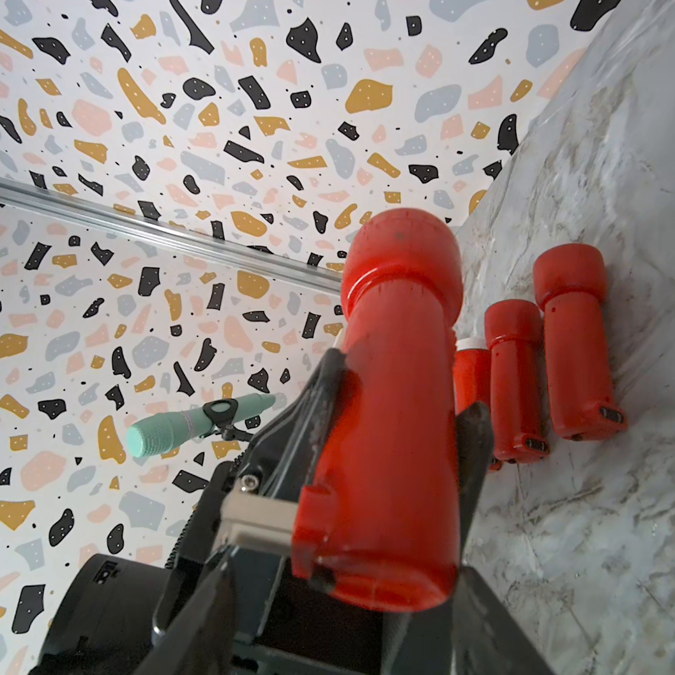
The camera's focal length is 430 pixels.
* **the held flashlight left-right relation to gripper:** right
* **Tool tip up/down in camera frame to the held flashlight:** up
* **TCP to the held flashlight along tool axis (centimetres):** 2
